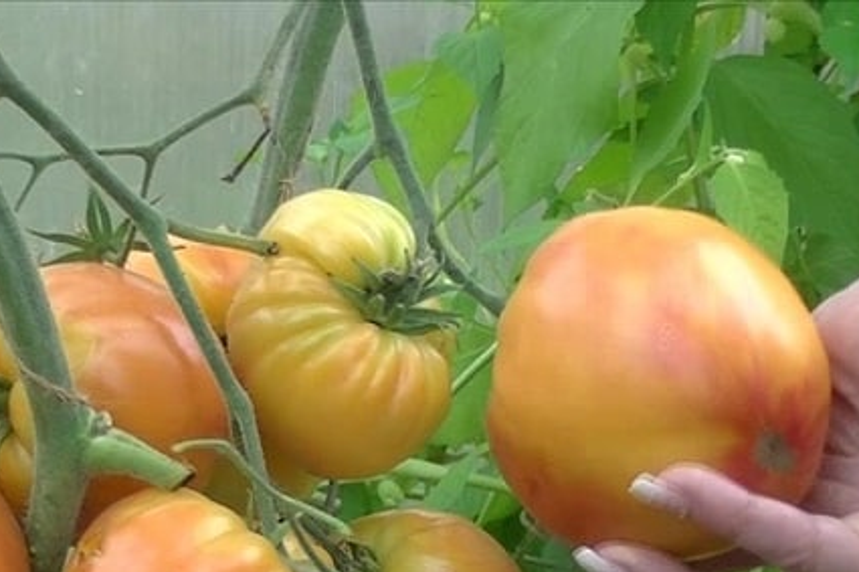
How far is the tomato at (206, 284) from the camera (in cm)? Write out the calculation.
Endpoints: (129, 252), (233, 300)
Actual size ≈ 2.7 cm
Size in the image = √((233 − 129)² + (300 − 252)²) = 115 px
Focal length ≈ 1650 px
Distance from the camera = focal length × actual size ÷ size in the image = 1650 × 2.7 ÷ 115 = 38.7 cm
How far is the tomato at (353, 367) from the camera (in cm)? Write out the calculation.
Endpoints: (226, 348), (452, 348)
Actual size ≈ 5.0 cm
Size in the image = 452 − 226 = 226 px
Distance from the camera = focal length × actual size ÷ size in the image = 1650 × 5.0 ÷ 226 = 36.5 cm
